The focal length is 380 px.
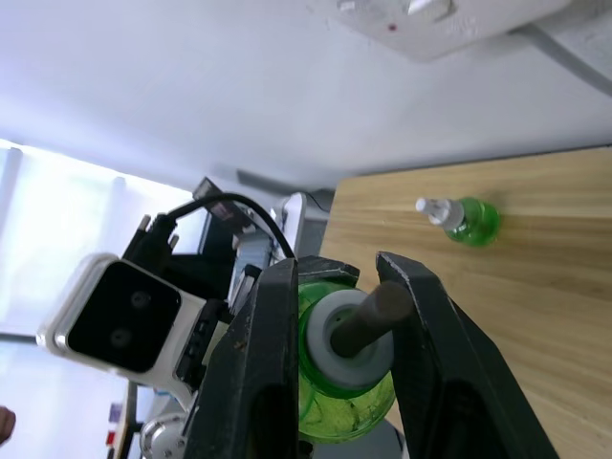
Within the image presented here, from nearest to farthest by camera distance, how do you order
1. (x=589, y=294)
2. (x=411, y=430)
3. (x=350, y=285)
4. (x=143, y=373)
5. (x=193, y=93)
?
(x=411, y=430)
(x=350, y=285)
(x=143, y=373)
(x=589, y=294)
(x=193, y=93)

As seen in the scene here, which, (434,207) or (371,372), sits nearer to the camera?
(371,372)

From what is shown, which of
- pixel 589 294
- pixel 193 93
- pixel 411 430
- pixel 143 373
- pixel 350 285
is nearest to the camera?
pixel 411 430

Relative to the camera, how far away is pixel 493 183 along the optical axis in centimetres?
41.8

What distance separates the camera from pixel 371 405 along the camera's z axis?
9.2cm

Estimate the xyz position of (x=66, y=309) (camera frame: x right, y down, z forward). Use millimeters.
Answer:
(-103, 33, 157)

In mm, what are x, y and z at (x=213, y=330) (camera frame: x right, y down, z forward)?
(-45, 47, 181)

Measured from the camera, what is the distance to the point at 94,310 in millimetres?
162

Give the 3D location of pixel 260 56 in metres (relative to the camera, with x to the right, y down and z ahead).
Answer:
(-0.051, -0.190, 0.398)

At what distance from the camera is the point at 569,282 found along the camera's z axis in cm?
32.9

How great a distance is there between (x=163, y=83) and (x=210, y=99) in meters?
0.069

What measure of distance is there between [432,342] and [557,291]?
1.127ft

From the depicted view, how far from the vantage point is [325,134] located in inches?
23.12

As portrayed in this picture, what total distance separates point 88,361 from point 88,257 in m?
0.046

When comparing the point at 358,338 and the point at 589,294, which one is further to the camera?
the point at 589,294

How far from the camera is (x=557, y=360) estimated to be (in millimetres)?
324

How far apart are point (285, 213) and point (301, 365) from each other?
927 mm

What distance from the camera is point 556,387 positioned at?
1.049ft

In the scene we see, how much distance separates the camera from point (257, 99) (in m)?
0.509

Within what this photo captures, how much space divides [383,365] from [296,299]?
24 millimetres

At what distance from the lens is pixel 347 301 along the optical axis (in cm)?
8.6

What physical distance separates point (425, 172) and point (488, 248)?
155mm
